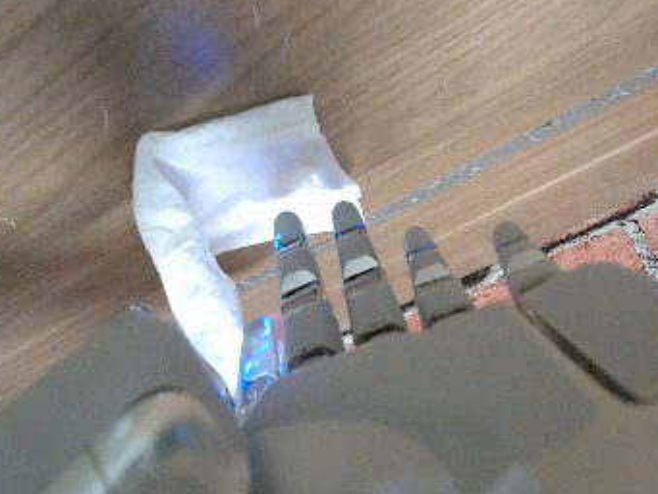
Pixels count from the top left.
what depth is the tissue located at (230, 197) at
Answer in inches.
7.0 in

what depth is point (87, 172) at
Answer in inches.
7.1 in

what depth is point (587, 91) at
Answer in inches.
10.0 in

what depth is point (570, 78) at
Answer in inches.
9.3 in

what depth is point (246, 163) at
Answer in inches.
6.9 in

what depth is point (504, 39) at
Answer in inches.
7.6 in

